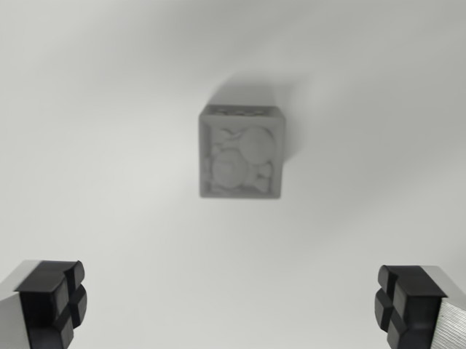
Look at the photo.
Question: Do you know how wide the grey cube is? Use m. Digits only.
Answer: 0.053

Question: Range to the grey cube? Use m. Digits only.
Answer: 0.233

